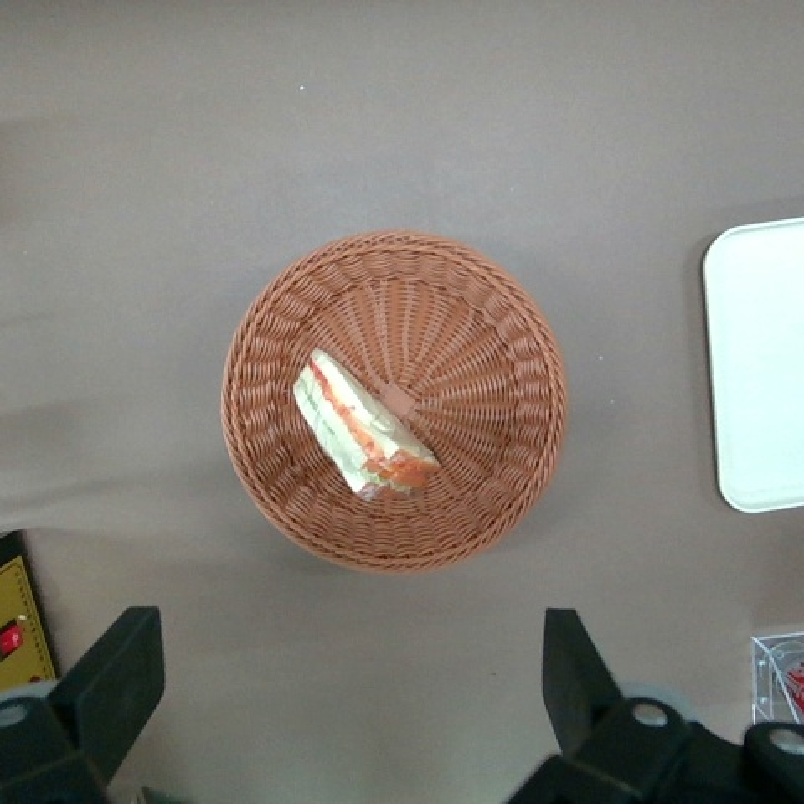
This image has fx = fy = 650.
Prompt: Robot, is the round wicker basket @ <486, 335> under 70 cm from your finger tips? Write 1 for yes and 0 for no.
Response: 1

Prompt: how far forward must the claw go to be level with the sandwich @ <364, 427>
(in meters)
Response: 0.341

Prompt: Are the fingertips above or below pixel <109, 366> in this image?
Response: below

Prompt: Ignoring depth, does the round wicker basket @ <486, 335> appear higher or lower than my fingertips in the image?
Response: higher

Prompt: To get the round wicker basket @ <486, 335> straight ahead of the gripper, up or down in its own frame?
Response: up

